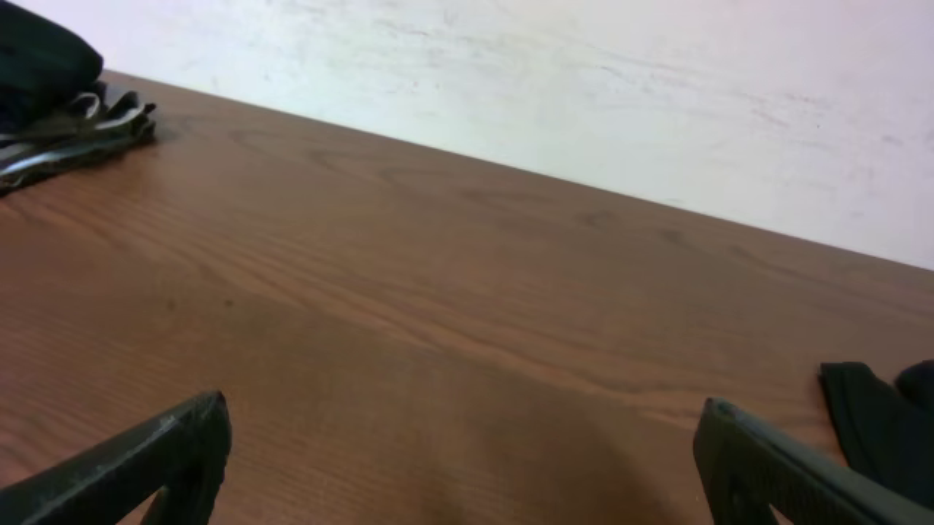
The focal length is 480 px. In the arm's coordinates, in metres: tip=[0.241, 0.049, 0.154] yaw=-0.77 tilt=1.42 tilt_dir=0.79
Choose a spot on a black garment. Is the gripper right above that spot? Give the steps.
Black garment: at (883, 422)
Where the gripper would land: below the picture
Offset right in the picture: about 0.308 m
Offset up in the picture: about 0.155 m
Picture right, in the arm's axes = (cos(yaw), sin(yaw)) = (cos(-0.77), sin(-0.77)) = (0.718, -0.696)
Picture up, in the arm's axes = (-sin(yaw), cos(yaw)) = (0.696, 0.718)
Move = offset right * picture right + offset up * picture up = 0.308 * (0.718, -0.696) + 0.155 * (0.696, 0.718) = (0.329, -0.103) m
New position = tip + move = (0.241, 0.049) + (0.329, -0.103) = (0.570, -0.054) m
Distance to move = sqrt(0.329^2 + (-0.103)^2) = 0.345 m
Lined up (within 0.02 m)? 0.345 >= 0.02, so no
